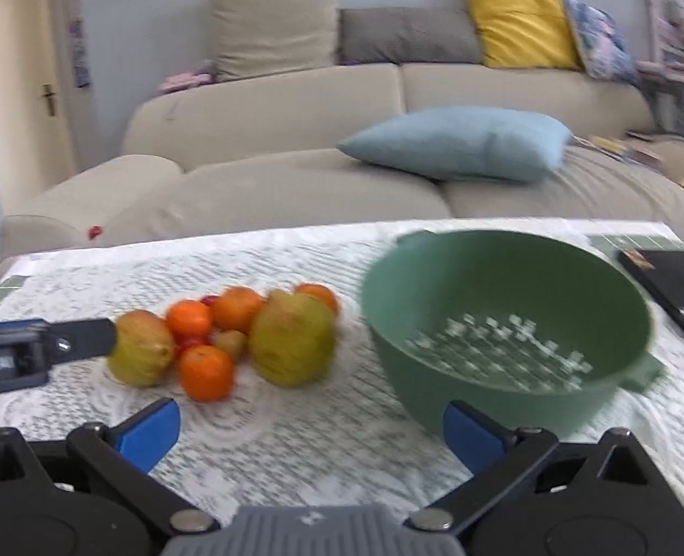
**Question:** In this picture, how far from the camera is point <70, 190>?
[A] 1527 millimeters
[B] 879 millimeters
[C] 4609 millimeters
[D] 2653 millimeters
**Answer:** [B] 879 millimeters

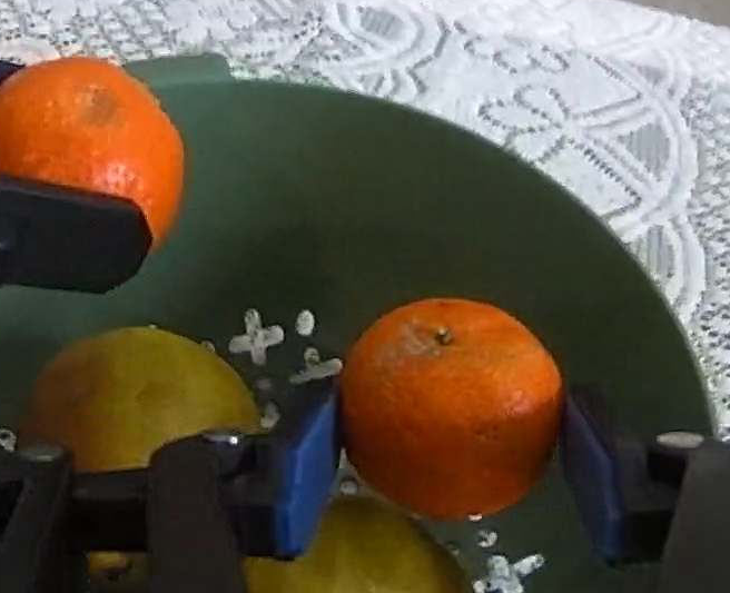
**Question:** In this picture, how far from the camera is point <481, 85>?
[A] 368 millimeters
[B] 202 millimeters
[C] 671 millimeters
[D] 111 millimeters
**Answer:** [A] 368 millimeters

